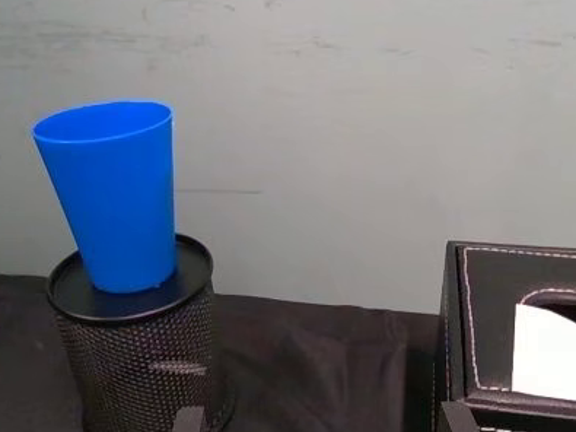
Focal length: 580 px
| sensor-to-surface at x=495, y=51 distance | 59 cm |
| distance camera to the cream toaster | Can't see any cream toaster |
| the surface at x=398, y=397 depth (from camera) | 34 cm |
